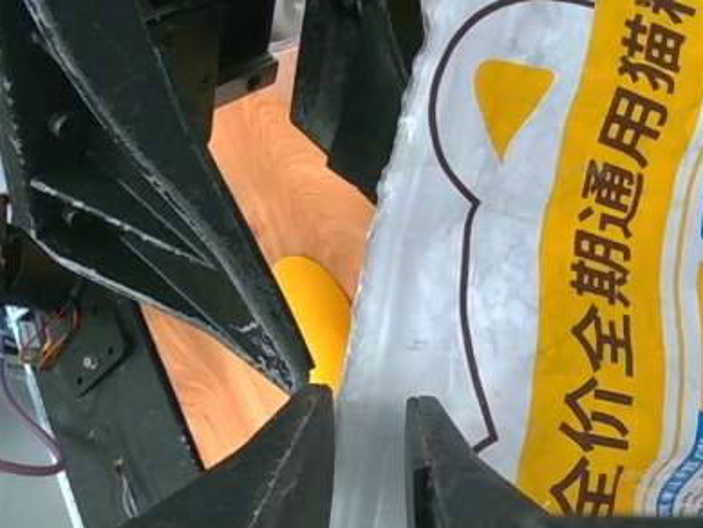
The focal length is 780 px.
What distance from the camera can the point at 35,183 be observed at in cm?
18.9

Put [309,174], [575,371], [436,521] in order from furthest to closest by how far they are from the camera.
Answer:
[309,174], [575,371], [436,521]

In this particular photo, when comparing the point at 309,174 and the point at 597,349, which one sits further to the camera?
the point at 309,174

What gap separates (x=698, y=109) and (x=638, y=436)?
77 millimetres

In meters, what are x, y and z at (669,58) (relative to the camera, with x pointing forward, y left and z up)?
(0.175, -0.073, 0.047)

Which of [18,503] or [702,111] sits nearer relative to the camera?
[702,111]

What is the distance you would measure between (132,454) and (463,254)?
47.9 cm

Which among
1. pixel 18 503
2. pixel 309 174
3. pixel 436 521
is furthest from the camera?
pixel 18 503

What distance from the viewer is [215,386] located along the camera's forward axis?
0.553 metres

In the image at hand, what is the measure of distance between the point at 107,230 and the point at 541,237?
0.113 m

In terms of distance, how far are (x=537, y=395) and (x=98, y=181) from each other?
0.115 m

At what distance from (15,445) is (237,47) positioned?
53.8 cm

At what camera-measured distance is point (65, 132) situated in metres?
0.185

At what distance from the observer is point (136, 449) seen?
579 mm

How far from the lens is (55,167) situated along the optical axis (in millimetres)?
190

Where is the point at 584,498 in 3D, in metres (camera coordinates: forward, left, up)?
(0.157, -0.049, -0.049)

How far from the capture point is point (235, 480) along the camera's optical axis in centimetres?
9.9

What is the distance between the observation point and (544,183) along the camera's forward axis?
167mm

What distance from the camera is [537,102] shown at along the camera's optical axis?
0.166 m

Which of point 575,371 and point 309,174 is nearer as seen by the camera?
point 575,371

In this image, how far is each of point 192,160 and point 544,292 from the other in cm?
8.0

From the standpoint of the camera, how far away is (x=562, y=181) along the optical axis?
0.553 feet

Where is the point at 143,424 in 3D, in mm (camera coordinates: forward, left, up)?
(580, 153, -119)
